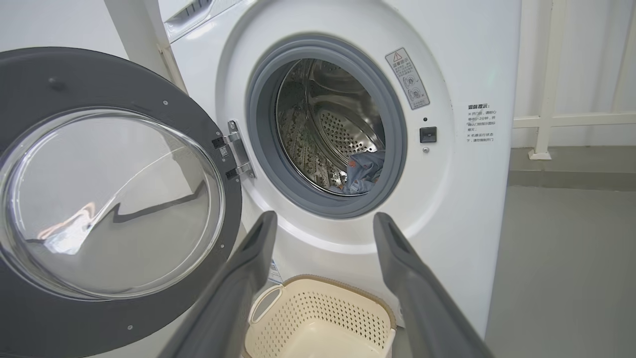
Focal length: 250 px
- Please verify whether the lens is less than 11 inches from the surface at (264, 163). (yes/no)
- No
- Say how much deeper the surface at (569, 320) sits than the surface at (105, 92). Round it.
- 4 inches
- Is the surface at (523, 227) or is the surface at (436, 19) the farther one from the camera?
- The surface at (523, 227)
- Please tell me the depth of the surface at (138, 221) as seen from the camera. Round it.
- 17 inches
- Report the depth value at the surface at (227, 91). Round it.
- 19 inches
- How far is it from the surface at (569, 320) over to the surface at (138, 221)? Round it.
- 34 inches
